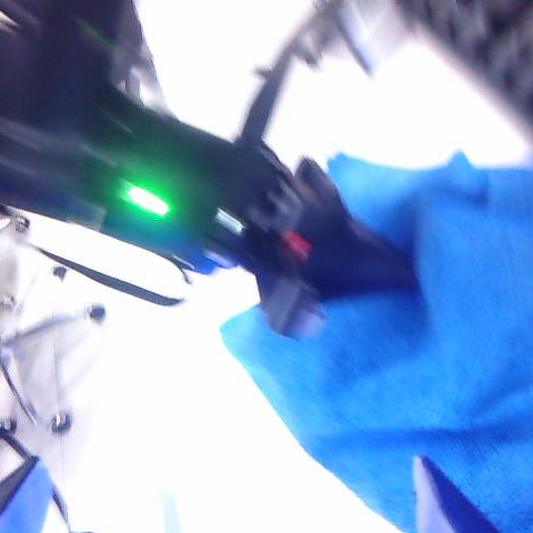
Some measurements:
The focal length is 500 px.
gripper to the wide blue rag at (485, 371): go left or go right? Right
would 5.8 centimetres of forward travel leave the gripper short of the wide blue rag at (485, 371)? Yes
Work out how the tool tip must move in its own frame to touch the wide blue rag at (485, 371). Right by 8.7 centimetres / down by 5.4 centimetres / forward by 8.4 centimetres
